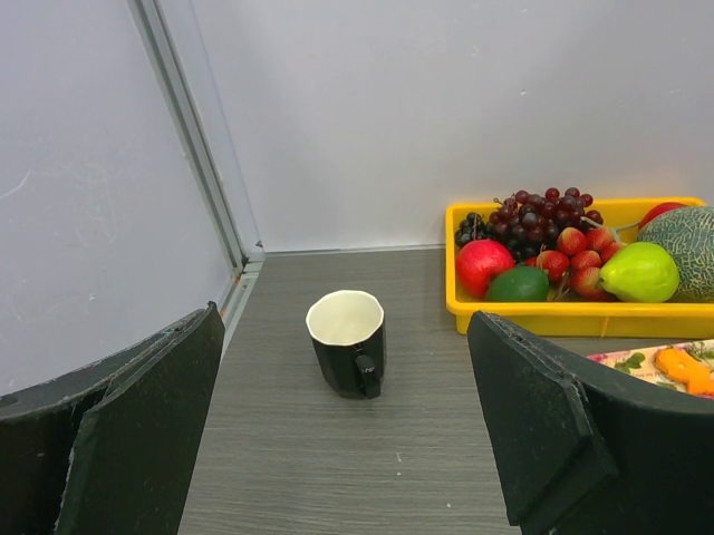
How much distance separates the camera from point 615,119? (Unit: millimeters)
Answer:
605 millimeters.
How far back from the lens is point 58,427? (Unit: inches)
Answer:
2.6 inches.
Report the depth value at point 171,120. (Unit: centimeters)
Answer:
62.3 centimeters.
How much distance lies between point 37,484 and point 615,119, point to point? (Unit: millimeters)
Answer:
719 millimeters.
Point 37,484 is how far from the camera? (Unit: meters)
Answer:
0.061 meters.
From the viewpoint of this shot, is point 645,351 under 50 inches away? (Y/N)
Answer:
Y.
